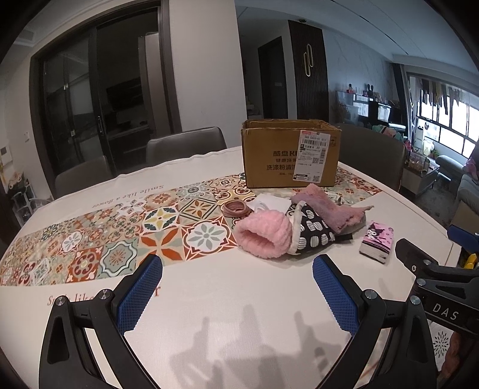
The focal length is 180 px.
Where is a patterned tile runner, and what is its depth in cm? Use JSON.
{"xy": [182, 223], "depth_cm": 35.8}
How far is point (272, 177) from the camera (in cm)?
43.2
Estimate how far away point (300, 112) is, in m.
2.408
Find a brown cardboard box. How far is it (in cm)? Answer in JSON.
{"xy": [268, 141], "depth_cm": 38.2}
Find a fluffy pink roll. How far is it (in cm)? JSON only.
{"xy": [263, 234], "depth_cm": 23.9}
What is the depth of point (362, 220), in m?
0.274
